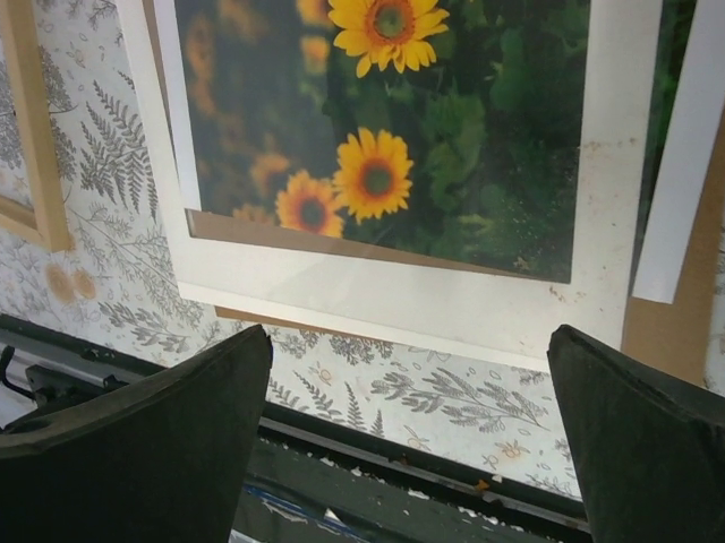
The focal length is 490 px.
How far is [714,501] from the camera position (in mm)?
63

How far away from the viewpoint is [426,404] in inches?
11.50

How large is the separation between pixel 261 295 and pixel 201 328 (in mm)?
79

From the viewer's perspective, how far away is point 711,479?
6.4 centimetres

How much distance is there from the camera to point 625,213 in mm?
198

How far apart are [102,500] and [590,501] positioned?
101 millimetres

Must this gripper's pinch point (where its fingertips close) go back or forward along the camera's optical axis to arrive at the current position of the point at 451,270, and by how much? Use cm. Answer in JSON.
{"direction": "forward", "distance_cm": 10.4}

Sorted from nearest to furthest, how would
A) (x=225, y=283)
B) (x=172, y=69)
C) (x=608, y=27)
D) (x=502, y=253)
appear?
(x=608, y=27) → (x=502, y=253) → (x=172, y=69) → (x=225, y=283)

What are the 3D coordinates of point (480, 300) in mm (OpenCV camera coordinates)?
(61, 15, 249)

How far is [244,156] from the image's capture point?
302mm

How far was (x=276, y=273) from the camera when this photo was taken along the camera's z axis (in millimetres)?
320

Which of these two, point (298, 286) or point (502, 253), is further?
point (298, 286)

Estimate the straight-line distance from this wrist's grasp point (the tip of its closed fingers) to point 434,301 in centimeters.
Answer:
11.8

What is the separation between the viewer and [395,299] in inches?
10.90

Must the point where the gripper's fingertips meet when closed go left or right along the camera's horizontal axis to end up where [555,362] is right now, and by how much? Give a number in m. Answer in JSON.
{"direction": "right", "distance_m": 0.043}

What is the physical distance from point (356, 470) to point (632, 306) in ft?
0.74

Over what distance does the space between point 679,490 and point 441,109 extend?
191mm

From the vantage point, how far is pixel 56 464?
0.07m

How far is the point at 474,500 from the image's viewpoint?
0.988 ft

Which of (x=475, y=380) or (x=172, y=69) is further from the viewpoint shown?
(x=172, y=69)

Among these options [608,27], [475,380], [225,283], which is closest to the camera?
[608,27]

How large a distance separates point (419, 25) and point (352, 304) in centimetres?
15.4

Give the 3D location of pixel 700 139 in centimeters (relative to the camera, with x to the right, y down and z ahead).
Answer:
(13.0, -5.1, 17.5)

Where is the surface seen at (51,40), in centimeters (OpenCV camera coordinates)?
(-21.6, -16.2, 36.4)

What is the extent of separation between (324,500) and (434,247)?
0.23 metres

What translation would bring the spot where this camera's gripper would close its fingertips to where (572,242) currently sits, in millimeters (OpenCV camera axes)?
(81, -33, 65)
